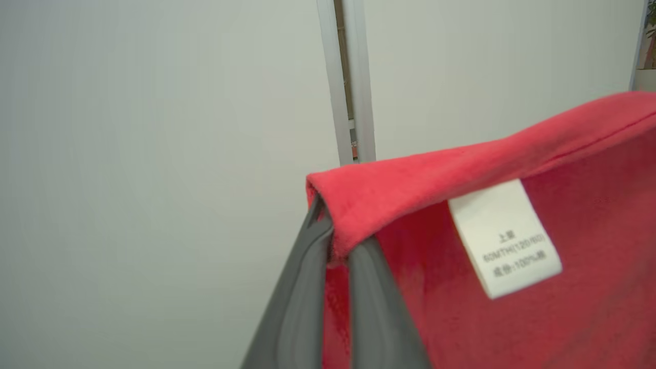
Q: How far does the spot at 103,225 lie from the point of view of this shot (centimeters)? Number only.
A: 41.3
Q: Quick one: depth of the spot at 183,108 (centimeters)? Number only.
A: 40.2
Q: I want to know how far the spot at 322,20 is from the camera. Measure in centimeters. Number only.
A: 43.1
Q: Straight-line distance, the spot at 279,95 to the spot at 107,129 (centimeters)? Number only.
A: 27.5
